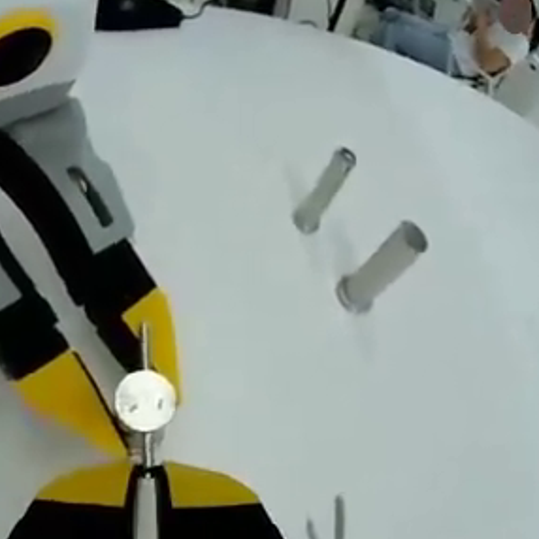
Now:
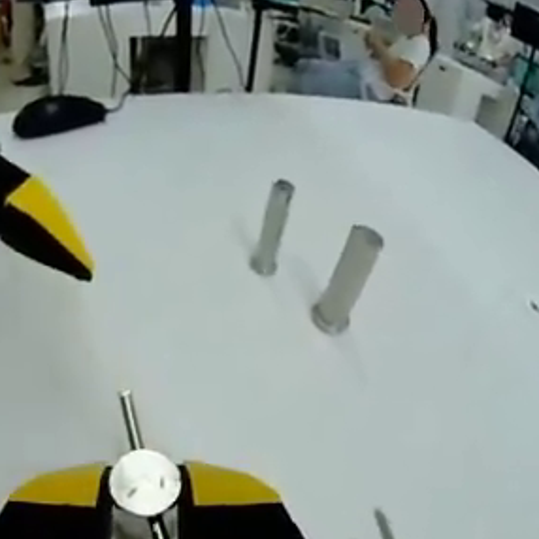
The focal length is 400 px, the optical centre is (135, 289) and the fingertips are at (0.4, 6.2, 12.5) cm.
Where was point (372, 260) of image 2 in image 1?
[410, 260]
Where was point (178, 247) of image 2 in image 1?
[225, 183]
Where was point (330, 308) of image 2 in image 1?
[357, 288]
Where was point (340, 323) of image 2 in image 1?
[362, 305]
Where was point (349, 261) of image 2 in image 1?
[388, 253]
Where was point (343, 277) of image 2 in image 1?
[378, 265]
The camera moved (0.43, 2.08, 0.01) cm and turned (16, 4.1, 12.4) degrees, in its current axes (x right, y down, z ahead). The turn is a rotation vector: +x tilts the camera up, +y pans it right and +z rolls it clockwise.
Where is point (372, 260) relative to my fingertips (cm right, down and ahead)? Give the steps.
Match in image 1: (410, 260)
Lens distortion: too large to triangulate
Depth by eye ≈ 17.8 cm
Right of the camera ≈ 12.1 cm
Down from the camera ≈ -1.5 cm
From the fingertips = (right, down, depth) − fingertips = (12.1, -1.5, 17.8) − (0.4, 6.2, 12.5) = (11.7, -7.7, 5.3) cm
Would the fingertips close on that exact spot? no
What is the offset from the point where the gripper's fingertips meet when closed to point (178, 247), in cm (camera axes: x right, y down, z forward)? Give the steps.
Match in image 1: (225, 183)
Lens distortion: too large to triangulate
Depth by eye ≈ 27.1 cm
Right of the camera = (x − centre x) × depth ÷ focal length = (178 − 135) × 27.1 ÷ 400 = 2.9 cm
Down from the camera = (y − centre y) × depth ÷ focal length = (247 − 289) × 27.1 ÷ 400 = -2.8 cm
From the fingertips = (right, down, depth) − fingertips = (2.9, -2.8, 27.1) − (0.4, 6.2, 12.5) = (2.5, -9.0, 14.6) cm
Would the fingertips close on that exact spot? no
